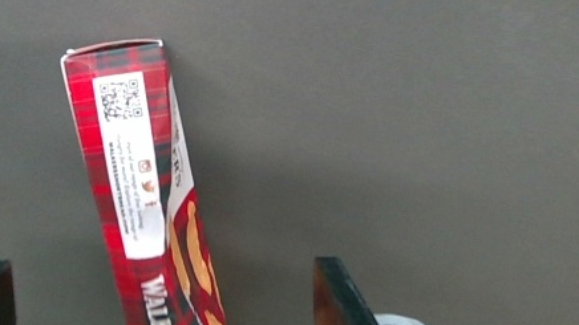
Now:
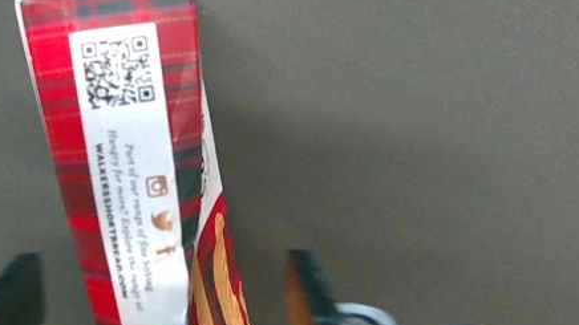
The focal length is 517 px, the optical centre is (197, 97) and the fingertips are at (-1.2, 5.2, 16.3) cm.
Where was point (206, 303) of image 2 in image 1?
[180, 255]
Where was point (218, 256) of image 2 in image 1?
[191, 231]
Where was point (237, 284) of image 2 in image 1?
[206, 255]
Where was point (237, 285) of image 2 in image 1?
[206, 256]
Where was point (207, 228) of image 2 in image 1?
[182, 208]
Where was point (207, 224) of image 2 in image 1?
[182, 206]
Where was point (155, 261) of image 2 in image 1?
[144, 210]
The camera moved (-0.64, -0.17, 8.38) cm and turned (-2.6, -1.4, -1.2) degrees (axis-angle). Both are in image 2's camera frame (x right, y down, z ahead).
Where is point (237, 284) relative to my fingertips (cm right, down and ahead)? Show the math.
Match in image 1: (206, 255)
Lens distortion: small
Without the rotation = (206, 255) rotated by (2.6, 1.4, 1.2) degrees = (215, 230)
Disparity in y = 230 - 284 = -54 px
Pixels from centre = 230 - 97 = 133 px
Depth = (focal length × move down - pixels from centre × move ahead) / disparity = (517 × (-0.17) - 133 × 8.38) / (-54) = (-87.89 - 1114.54) / (-54) = -1202.43 / (-54) = 22.3 cm
Right of the camera = (x - centre x) × depth / focal length = (237 - 197) × 22.3 / 517 = 1.7 cm
Down from the camera = (y - centre y) × depth / focal length = (284 - 97) × 22.3 / 517 = 8.1 cm
Offset = (right, down, depth) - fingertips = (1.7, 8.1, 22.3) - (-1.2, 5.2, 16.3) = (2.9, 2.9, 6.0) cm
Between the fingers? no
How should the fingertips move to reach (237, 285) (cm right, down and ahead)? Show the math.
Match in image 1: (206, 256)
Lens distortion: small
Without the rotation = (206, 256) rotated by (2.6, 1.4, 1.2) degrees = (215, 231)
Disparity in y = 231 - 285 = -54 px
Pixels from centre = 231 - 97 = 134 px
Depth = (focal length × move down - pixels from centre × move ahead) / disparity = (517 × (-0.17) - 134 × 8.38) / (-54) = (-87.89 - 1122.92) / (-54) = -1210.81 / (-54) = 22.4 cm
Right of the camera = (x - centre x) × depth / focal length = (237 - 197) × 22.4 / 517 = 1.7 cm
Down from the camera = (y - centre y) × depth / focal length = (285 - 97) × 22.4 / 517 = 8.1 cm
Offset = (right, down, depth) - fingertips = (1.7, 8.1, 22.4) - (-1.2, 5.2, 16.3) = (2.9, 2.9, 6.1) cm
Between the fingers? no
